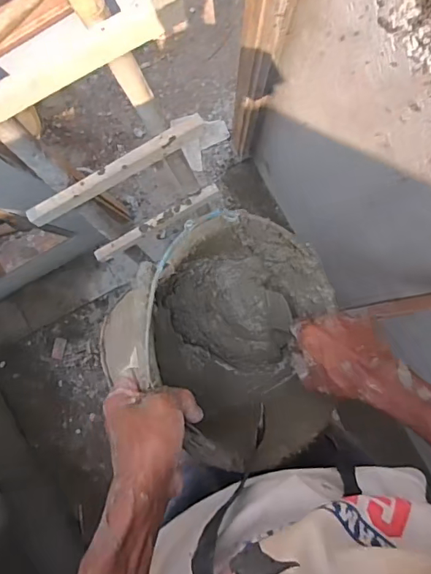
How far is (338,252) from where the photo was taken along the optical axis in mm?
2250

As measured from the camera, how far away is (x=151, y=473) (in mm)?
396

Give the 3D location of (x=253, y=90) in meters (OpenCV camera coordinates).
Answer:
(0.165, -0.871, 2.090)

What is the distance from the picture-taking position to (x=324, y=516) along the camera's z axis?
327 millimetres

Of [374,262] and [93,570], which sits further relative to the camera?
[374,262]

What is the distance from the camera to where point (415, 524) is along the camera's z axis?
37.0 cm

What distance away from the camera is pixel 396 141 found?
1.32 metres

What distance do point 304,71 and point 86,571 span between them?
1660 millimetres

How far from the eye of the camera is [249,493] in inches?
17.81

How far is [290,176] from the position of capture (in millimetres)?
2525

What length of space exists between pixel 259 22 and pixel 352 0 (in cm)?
46.7

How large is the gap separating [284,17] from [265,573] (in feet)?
5.13

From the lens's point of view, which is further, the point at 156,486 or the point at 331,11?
the point at 331,11

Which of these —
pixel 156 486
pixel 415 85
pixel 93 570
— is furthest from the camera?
pixel 415 85

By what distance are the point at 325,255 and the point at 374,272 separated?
41.8 cm

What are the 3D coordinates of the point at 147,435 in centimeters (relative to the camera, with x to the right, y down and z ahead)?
(-5.9, 12.7, 40.8)

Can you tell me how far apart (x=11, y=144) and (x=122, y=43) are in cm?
35.3

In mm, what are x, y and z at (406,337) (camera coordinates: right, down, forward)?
(662, 175, 1736)

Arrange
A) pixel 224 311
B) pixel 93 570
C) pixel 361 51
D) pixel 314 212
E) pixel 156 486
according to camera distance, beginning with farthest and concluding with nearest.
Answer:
pixel 314 212 → pixel 361 51 → pixel 224 311 → pixel 156 486 → pixel 93 570

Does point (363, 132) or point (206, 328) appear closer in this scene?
point (206, 328)

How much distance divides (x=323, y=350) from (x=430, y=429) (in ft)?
0.42

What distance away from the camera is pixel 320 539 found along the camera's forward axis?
1.018 feet

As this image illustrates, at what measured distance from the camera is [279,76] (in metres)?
1.88
